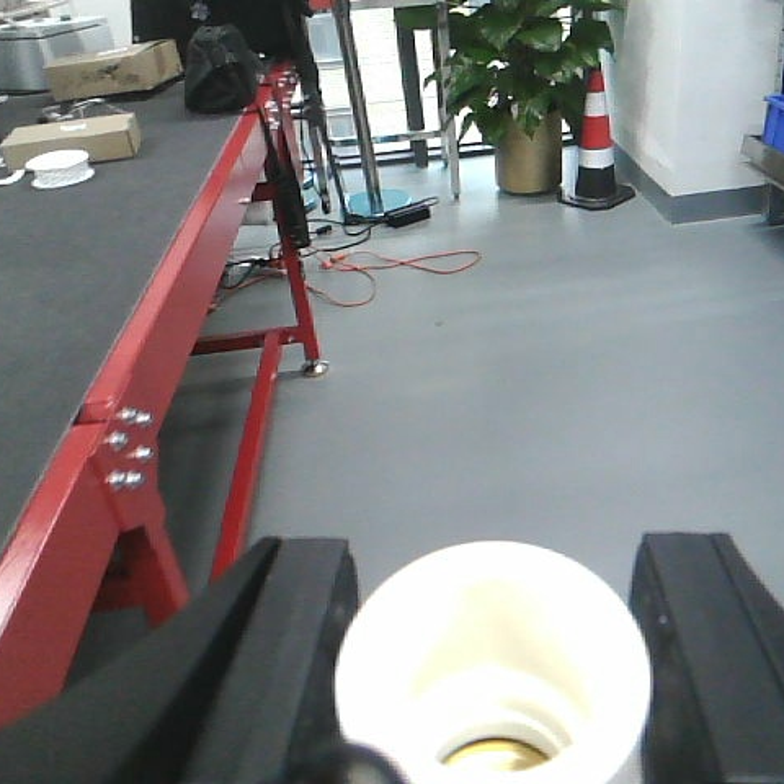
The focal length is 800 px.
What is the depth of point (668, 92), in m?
2.81
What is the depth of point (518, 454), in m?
1.89
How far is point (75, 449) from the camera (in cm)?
74.5
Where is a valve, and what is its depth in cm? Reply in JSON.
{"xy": [497, 628], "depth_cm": 12.3}
